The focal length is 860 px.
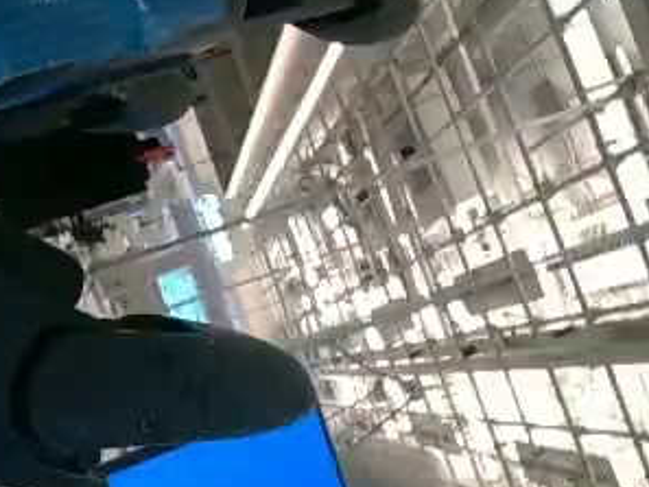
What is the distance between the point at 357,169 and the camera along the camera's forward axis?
20.003 ft

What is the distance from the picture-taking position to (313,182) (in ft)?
19.854

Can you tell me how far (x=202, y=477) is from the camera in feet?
3.785

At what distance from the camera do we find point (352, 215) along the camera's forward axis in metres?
6.102

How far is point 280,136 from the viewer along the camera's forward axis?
5.733 metres
